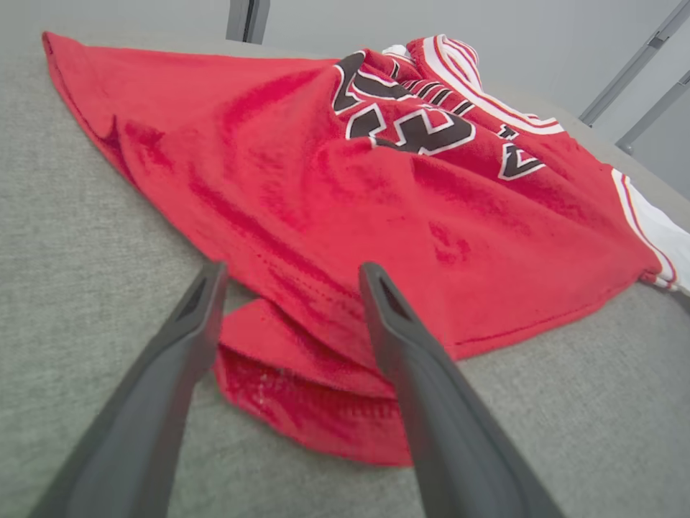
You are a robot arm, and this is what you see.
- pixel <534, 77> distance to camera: 0.917 m
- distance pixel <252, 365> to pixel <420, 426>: 0.058 m
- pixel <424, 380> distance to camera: 0.072 m
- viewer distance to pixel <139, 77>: 0.183 m
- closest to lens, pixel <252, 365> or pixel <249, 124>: Pixel <252, 365>
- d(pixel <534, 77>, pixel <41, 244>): 1.093 m
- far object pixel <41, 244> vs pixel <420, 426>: Pixel <41, 244>
